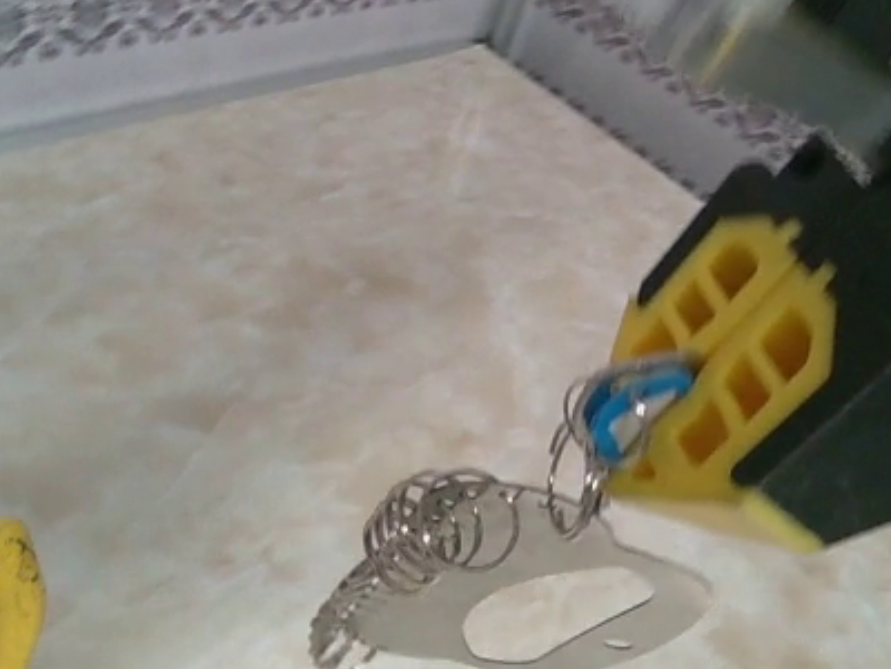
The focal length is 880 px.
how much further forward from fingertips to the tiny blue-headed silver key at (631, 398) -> Around 6.4 cm to go.
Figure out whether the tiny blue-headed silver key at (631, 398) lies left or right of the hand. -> Right, I think.
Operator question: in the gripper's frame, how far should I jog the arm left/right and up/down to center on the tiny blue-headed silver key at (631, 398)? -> Shift 2.8 cm right and 2.3 cm down.
